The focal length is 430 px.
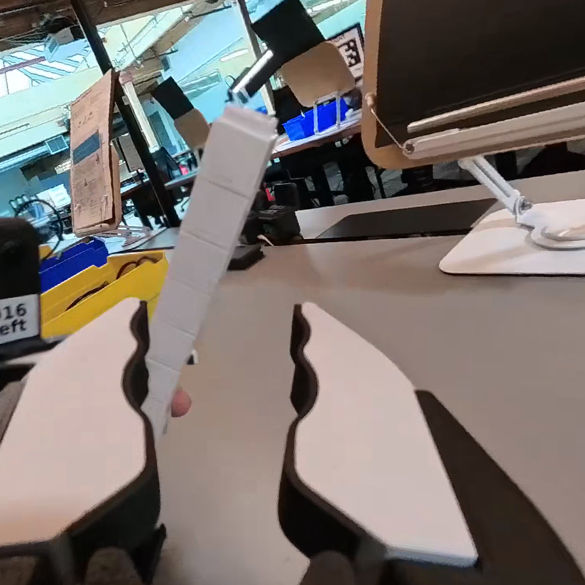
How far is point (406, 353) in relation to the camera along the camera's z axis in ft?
1.286

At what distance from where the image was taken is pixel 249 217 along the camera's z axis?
87.4cm

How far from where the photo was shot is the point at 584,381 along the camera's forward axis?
12.17 inches

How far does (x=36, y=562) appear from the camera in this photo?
0.052m

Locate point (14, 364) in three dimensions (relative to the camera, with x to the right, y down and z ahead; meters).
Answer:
(-0.136, 0.035, 0.187)

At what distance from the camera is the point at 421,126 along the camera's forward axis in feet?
1.439

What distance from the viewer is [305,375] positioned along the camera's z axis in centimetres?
10.1

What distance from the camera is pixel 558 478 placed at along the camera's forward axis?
0.824ft

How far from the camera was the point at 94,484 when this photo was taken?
64 millimetres

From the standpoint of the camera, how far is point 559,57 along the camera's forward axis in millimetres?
363
